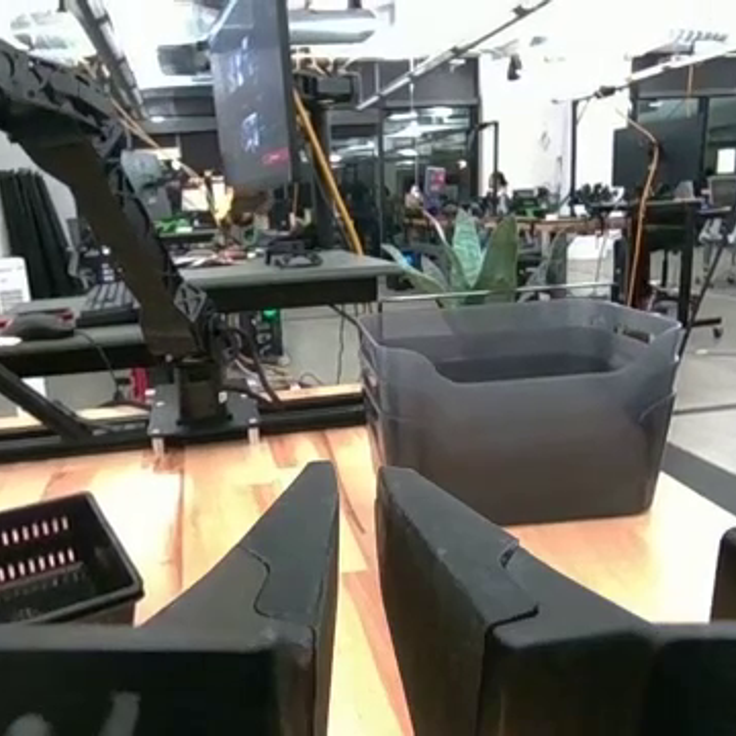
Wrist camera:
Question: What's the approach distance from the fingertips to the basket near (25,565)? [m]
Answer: 0.30 m or so.

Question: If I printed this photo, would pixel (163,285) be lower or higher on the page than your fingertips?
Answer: Pixel (163,285) is higher in the photo.

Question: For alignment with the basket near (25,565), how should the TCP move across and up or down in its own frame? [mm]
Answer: Shift 207 mm left and 242 mm down.

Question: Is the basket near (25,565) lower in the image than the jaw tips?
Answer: Yes.

